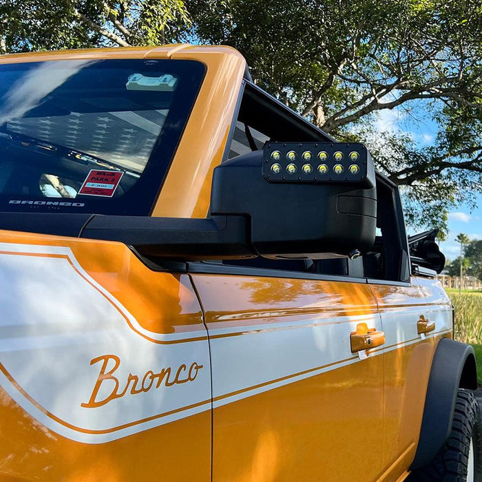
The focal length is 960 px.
Say the depth of the black plastic housing near (296, 210). Answer: 1.31 m.
Is the separation between the black side mirror housing near (266, 211) and the camera under 2.2 m? Reply YES or NO. Answer: YES.
If I'm looking through this camera, how far away is the black mirror arm? Answer: 1.38 m.
Estimate the camera's range to the led light pod. Answer: 1.32 m.
Depth to point (341, 238), please. Answer: 1.30 m.
how far away is point (131, 292) from the camera in this shot Answer: 1.32 m.
